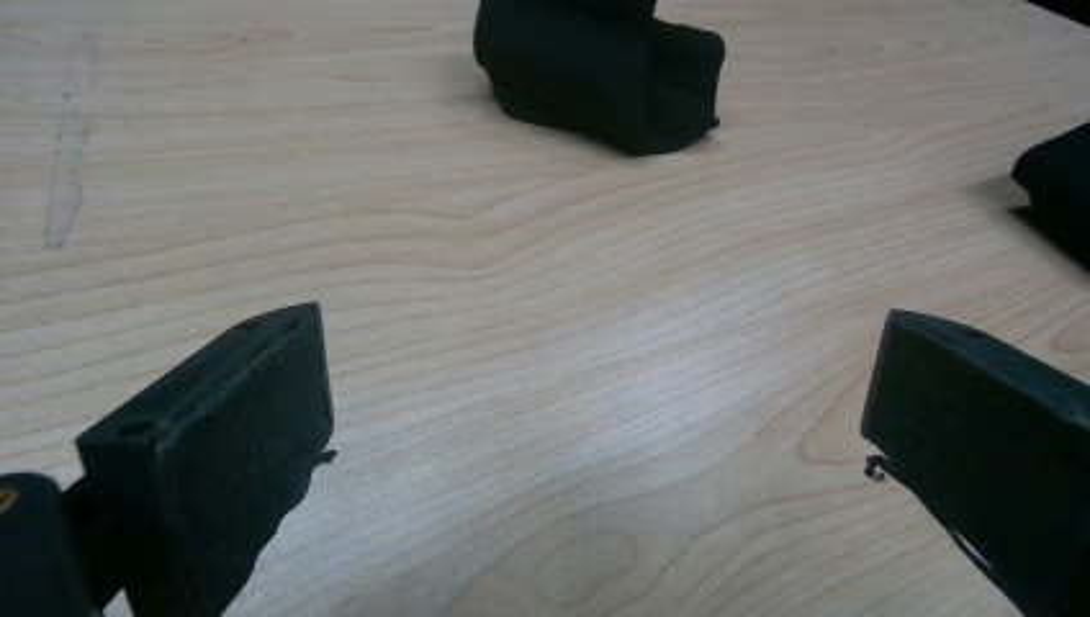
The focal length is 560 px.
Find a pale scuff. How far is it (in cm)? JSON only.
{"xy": [68, 142], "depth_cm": 19.7}
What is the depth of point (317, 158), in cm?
21.0
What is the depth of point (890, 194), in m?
0.246
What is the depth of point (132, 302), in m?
0.154
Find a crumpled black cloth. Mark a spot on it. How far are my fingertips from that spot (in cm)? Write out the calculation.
Where the fingertips would meet: pixel (592, 346), depth ≈ 11.4 cm
Crumpled black cloth: pixel (597, 70), depth ≈ 22.3 cm
Forward = object depth - fingertip depth = 22.3 - 11.4 = 10.9 cm
Right of the fingertips ≈ 1.1 cm
Down from the fingertips ≈ -10.3 cm
Distance = √(forward² + right² + down²) = √(10.9² + 1.1² + (-10.3)²) = 15.0 cm
